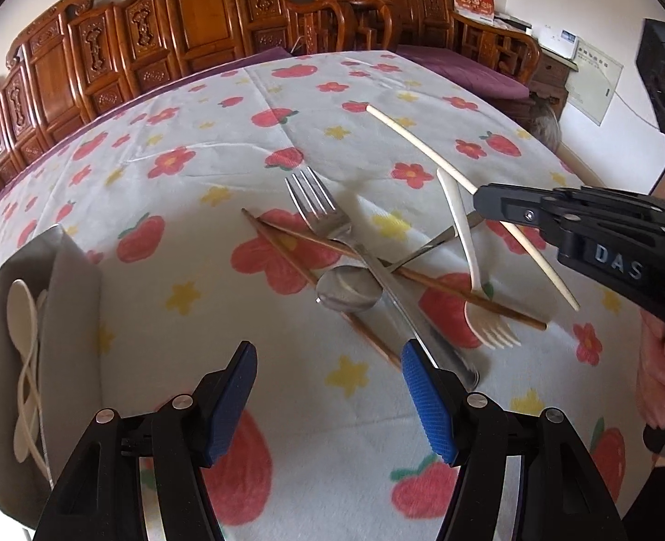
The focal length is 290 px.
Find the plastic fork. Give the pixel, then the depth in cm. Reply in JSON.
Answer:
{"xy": [470, 264], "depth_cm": 16.7}

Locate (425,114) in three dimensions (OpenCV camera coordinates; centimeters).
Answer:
(11.3, -18.9, 29.4)

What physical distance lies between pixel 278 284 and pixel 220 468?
0.110 meters

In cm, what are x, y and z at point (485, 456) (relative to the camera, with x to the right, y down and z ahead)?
(3.7, 4.5, 5.1)

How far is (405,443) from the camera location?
117 mm

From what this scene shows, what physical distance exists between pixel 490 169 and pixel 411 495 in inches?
10.81

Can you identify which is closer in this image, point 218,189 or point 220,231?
point 220,231

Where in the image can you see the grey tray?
(72, 310)

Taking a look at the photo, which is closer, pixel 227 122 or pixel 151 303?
pixel 151 303

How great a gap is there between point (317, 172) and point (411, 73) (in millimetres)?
348

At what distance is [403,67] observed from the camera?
414 mm

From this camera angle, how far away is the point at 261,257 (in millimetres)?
179

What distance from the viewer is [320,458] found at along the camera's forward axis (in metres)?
0.114

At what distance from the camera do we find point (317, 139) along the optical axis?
10.10 inches

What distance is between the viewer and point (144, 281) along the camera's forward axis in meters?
0.169

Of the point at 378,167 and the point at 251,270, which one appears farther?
the point at 378,167

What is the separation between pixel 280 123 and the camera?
277 millimetres

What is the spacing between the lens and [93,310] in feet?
0.480

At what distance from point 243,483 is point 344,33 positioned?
2.536ft
